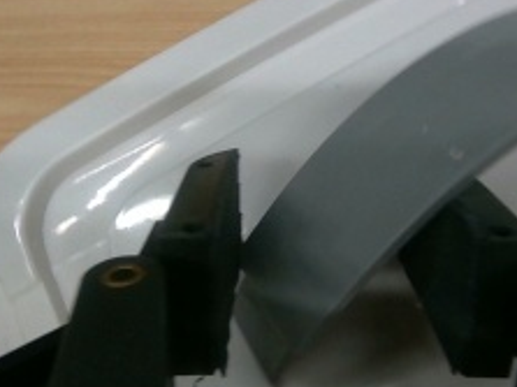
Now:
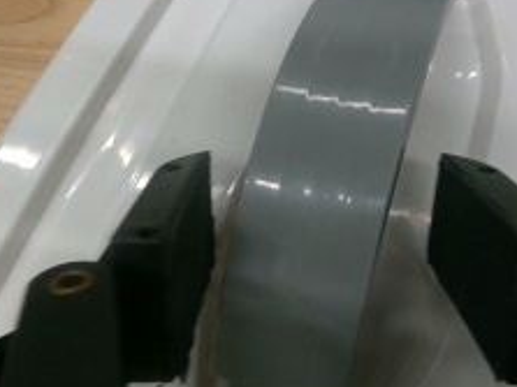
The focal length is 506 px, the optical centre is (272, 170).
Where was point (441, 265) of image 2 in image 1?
on the gripper
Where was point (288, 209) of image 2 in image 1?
moved
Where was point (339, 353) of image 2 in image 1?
moved
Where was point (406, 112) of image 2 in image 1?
moved
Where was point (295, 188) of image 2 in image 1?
moved
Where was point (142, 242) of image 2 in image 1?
on the gripper
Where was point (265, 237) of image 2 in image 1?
moved
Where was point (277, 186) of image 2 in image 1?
moved
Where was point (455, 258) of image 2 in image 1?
on the gripper
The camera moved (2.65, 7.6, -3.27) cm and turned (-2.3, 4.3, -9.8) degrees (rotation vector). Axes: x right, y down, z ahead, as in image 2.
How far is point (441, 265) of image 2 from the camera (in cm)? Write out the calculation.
In image 1: it moves with the camera, so can't triangulate
Estimated depth ~ 9.3 cm
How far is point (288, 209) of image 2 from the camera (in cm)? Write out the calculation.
In image 1: it moved, so can't triangulate
Estimated depth ~ 8.1 cm
